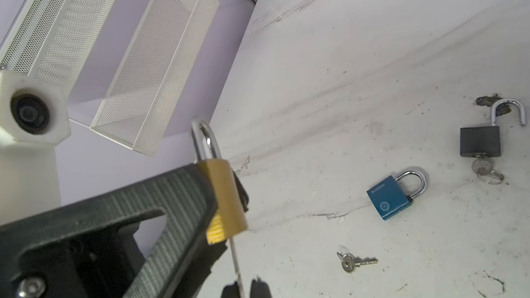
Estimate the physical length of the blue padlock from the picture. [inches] 2.5 inches
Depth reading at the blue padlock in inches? 12.9 inches
